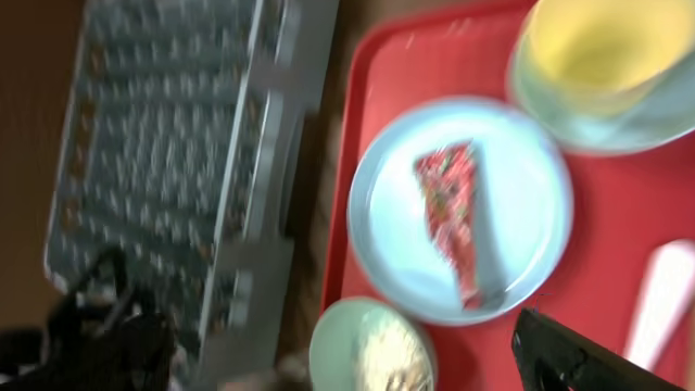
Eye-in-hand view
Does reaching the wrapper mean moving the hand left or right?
right

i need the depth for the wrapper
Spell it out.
thirty-one centimetres

